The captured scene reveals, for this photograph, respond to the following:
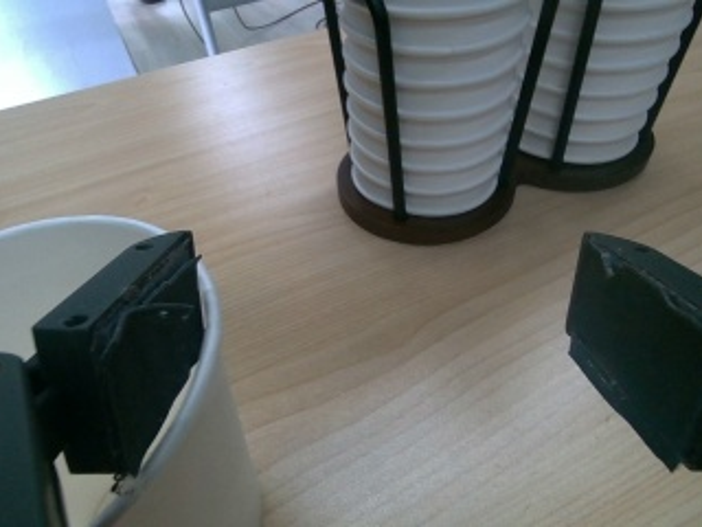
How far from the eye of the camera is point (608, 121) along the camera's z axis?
25.8 centimetres

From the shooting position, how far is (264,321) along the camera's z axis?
231 millimetres

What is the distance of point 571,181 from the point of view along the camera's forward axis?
0.907 feet

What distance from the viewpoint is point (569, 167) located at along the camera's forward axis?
0.278 metres

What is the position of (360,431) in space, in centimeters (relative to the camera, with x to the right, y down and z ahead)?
(0.4, 6.7, 19.0)

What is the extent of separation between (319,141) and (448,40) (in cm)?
16.4

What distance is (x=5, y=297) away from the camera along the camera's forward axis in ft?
0.421

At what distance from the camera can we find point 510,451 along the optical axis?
18.1 centimetres

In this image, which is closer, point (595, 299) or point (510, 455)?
point (595, 299)

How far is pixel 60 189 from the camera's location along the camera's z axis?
12.56 inches

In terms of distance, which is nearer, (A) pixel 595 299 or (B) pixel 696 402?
(B) pixel 696 402

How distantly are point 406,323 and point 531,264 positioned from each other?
0.075 metres

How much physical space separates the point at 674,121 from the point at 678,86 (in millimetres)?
55

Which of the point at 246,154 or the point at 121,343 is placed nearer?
the point at 121,343

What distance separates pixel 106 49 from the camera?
5.136ft

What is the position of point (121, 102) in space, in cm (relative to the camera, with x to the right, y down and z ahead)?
(-19.5, -13.7, 40.4)

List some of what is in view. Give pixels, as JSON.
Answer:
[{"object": "single cup", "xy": [25, 330]}]

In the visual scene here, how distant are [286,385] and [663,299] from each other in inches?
6.31
